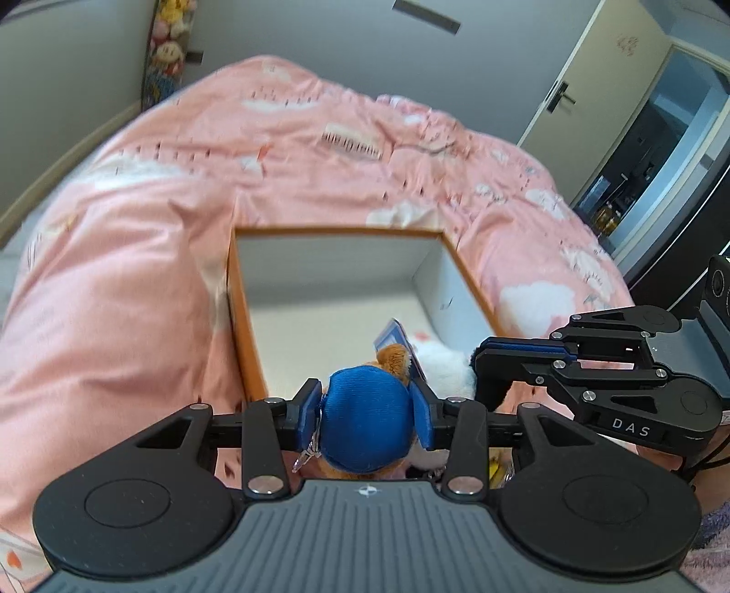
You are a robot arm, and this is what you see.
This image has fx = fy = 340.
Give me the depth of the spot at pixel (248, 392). 31.8 centimetres.
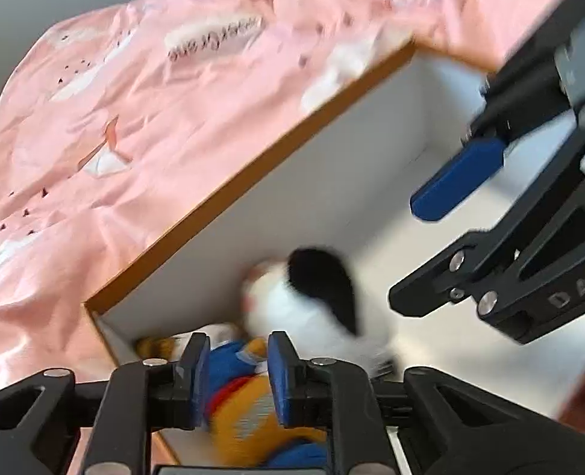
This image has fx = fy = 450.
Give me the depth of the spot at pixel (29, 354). 24.5 centimetres.
